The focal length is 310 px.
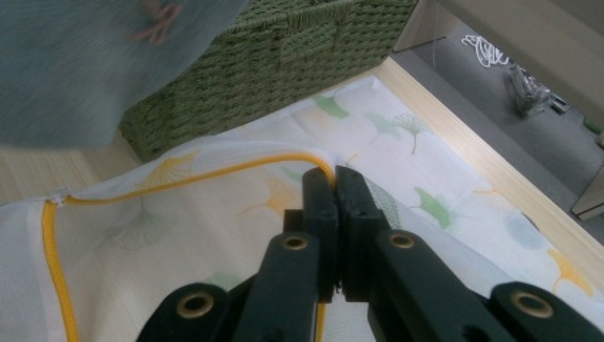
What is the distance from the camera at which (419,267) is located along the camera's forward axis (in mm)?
61

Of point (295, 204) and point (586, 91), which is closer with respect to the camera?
point (295, 204)

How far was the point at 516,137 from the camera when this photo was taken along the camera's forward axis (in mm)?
1619

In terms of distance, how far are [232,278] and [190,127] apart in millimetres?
141

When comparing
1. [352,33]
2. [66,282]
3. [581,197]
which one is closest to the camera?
[66,282]

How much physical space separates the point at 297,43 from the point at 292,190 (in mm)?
145

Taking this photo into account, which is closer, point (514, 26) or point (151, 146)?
point (151, 146)

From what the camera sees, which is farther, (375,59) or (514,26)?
(514,26)

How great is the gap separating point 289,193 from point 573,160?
6.472 ft

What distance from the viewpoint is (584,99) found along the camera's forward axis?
1.199 metres

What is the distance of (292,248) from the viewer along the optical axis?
0.228 ft

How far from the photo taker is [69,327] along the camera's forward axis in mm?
207

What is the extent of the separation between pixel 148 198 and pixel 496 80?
2.170 metres

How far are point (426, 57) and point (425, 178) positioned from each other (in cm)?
171.8

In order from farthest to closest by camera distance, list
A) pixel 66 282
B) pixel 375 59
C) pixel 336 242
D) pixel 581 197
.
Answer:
pixel 581 197 > pixel 375 59 > pixel 66 282 > pixel 336 242

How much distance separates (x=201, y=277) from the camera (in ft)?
0.805

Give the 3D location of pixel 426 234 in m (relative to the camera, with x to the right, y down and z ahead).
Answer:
(0.130, 0.066, 0.320)

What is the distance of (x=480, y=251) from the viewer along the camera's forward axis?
12.85 inches

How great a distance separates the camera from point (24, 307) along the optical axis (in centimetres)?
20.7

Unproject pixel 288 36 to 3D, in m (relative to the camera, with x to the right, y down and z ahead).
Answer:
(-0.012, -0.126, 0.289)

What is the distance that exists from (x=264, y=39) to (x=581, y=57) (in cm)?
143.6

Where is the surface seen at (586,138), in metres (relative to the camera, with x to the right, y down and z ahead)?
(1.649, -0.185, 1.780)

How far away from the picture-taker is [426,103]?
44.6 cm
